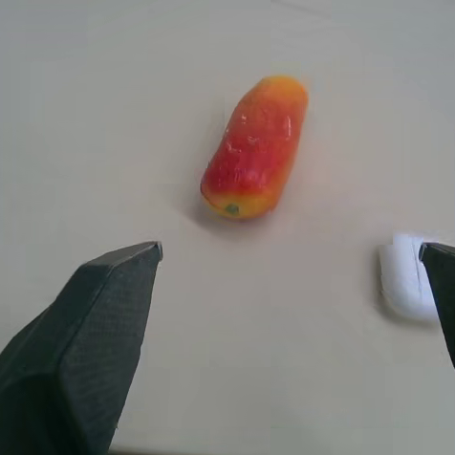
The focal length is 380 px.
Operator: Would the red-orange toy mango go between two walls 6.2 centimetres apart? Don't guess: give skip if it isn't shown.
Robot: yes
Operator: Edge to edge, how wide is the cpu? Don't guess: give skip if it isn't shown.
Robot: skip
